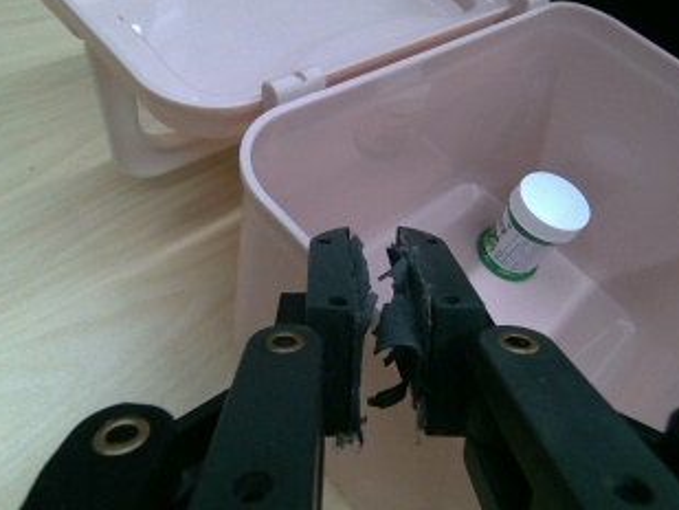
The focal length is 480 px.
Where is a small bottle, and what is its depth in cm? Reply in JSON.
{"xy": [546, 216], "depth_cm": 24.4}
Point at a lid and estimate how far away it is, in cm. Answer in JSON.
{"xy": [205, 40], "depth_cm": 21.7}
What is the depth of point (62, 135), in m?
0.28
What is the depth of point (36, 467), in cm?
18.4
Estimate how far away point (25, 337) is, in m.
0.21
